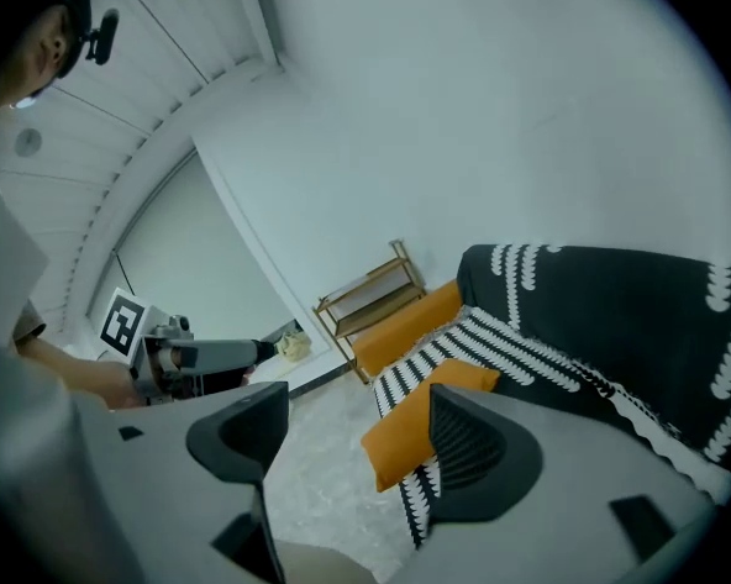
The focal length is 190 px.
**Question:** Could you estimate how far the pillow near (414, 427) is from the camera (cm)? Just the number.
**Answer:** 38.3

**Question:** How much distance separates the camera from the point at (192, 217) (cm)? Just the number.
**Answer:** 125.5

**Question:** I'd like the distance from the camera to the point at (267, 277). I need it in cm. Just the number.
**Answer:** 140.3

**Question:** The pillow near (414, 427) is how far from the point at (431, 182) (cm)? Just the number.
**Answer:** 87.7

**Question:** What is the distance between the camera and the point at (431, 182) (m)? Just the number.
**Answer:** 0.719

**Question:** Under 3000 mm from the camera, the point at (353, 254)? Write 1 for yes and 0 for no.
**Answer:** 1

